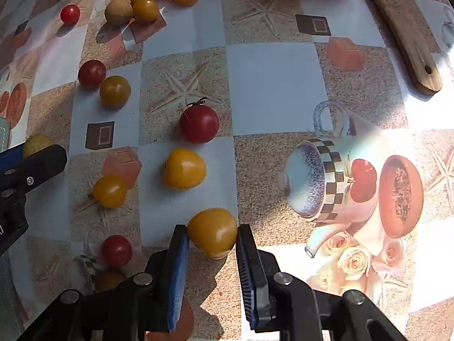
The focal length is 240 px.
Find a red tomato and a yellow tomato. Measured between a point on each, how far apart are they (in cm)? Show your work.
Red tomato: at (198, 121), depth: about 13.3 cm
Yellow tomato: at (211, 229), depth: about 11.1 cm
Difference in the image plane: about 5.5 cm
Depth difference = 13.3 - 11.1 = 2.2 cm
Total distance = sqrt(difference in the image plane^2 + depth difference^2) = sqrt(5.5^2 + 2.2^2) = 5.9 cm
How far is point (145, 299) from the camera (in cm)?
6.9
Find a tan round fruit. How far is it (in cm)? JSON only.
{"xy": [118, 12], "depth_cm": 15.7}
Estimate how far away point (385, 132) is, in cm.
13.0
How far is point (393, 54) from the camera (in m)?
0.132
